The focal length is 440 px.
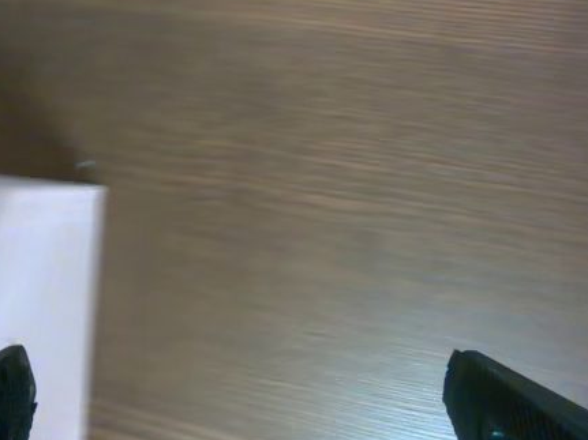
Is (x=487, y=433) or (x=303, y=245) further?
(x=303, y=245)

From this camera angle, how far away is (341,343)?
26.0 centimetres

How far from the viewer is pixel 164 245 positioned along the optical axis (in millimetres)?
257

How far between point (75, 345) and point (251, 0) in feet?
0.740

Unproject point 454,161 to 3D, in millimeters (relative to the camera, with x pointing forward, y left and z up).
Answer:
(253, -87, 32)

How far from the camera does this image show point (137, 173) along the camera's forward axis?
0.833 ft

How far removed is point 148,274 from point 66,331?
0.055 meters

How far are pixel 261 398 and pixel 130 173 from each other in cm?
15.4

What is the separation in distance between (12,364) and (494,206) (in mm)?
241

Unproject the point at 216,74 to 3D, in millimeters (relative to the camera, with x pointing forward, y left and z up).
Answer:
(250, 45, 84)

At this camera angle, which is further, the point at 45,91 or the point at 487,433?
the point at 45,91

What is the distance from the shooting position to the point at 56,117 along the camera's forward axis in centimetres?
25.2

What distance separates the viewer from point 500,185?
0.253 metres

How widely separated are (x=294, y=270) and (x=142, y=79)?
143mm

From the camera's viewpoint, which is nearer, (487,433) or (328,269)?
(487,433)

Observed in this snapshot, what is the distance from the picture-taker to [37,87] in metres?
0.251

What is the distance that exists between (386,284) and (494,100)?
0.116 m

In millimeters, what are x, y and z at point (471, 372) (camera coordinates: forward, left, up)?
(92, -34, -30)

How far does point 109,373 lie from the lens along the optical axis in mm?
262

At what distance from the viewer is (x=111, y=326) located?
26.0 centimetres

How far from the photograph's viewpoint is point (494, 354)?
259 millimetres
